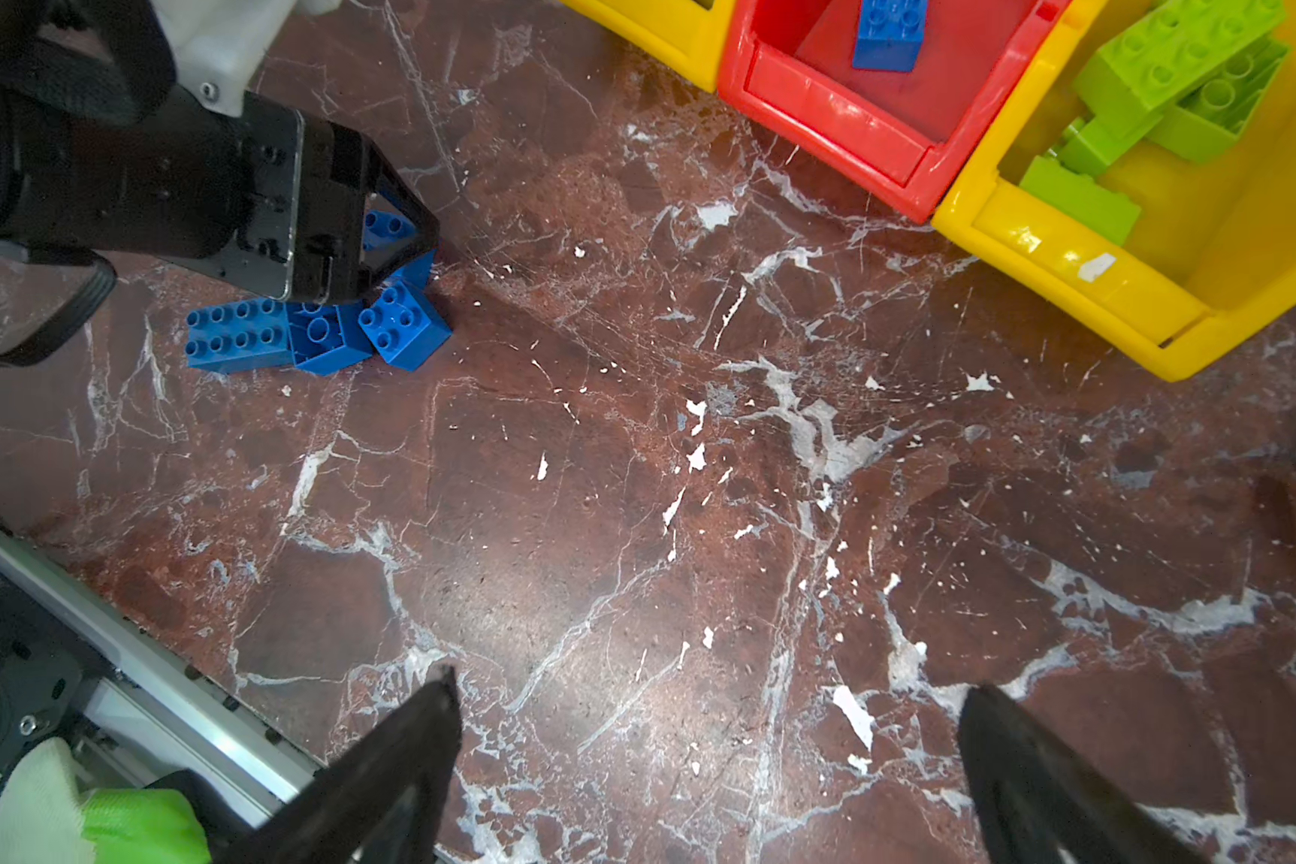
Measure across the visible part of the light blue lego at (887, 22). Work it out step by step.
Physical size ≈ 3.2 cm
Opposite edges: (859, 19), (924, 28)
Apparent size = √((924 - 859)² + (28 - 19)²) = 66 px
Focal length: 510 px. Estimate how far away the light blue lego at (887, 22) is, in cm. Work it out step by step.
Distance from the camera = focal length · physical size / apparent size = 510 · 3.2 / 66 = 24.7 cm
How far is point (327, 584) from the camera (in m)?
0.279
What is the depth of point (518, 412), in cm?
27.6
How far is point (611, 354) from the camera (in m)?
0.274
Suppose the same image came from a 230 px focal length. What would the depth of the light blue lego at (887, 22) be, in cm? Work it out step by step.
Distance from the camera = focal length · physical size / apparent size = 230 · 3.2 / 66 = 11.2 cm
